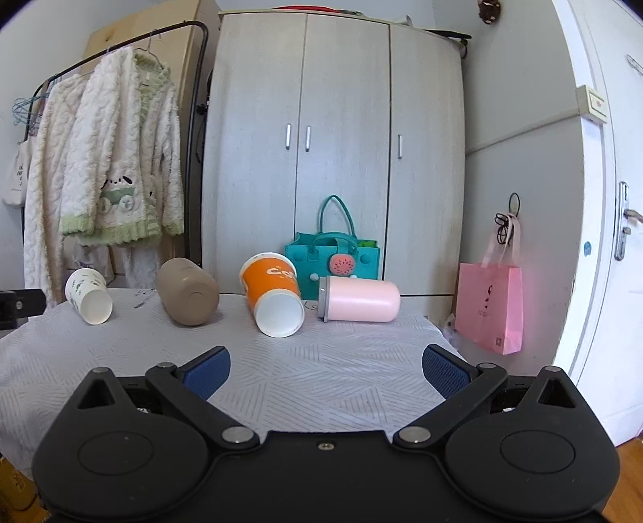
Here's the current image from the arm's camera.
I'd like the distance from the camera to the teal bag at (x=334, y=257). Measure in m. The teal bag at (x=334, y=257) sits about 0.910 metres away.
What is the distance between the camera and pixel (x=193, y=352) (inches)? I'd estimate 11.7 inches.
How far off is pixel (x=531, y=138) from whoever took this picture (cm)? Roughly 70.1 centimetres from the viewpoint.
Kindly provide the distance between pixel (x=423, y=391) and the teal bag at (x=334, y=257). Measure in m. About 0.680 metres, straight-line.
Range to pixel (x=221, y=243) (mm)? It's roughly 1073 millimetres from the lens.
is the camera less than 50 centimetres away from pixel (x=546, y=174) No.
